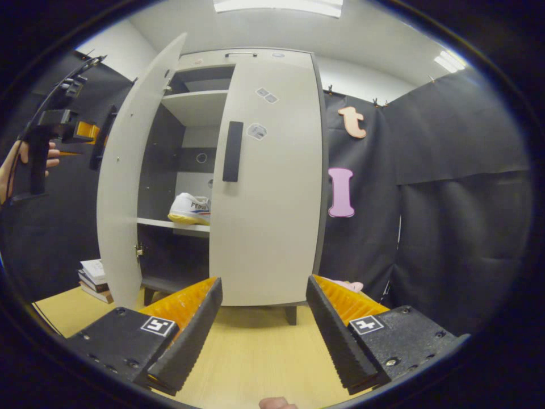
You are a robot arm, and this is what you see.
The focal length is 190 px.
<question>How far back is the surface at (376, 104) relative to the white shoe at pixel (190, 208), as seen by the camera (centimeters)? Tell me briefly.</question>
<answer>62.1 cm more distance.</answer>
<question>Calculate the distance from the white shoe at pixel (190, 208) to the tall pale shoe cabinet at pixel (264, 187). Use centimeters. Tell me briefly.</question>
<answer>~17.4 cm</answer>
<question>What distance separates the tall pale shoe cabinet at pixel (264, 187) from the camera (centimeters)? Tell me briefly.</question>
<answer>The camera is 38.6 cm from the tall pale shoe cabinet at pixel (264, 187).</answer>
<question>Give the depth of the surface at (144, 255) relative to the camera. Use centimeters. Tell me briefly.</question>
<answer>It's about 41.3 cm away.</answer>
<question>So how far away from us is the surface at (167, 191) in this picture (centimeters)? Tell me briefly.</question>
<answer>The camera is 59.0 cm from the surface at (167, 191).</answer>
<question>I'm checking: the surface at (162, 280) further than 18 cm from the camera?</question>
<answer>yes</answer>
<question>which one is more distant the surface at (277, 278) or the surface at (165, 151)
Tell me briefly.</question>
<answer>Probably the surface at (165, 151).</answer>
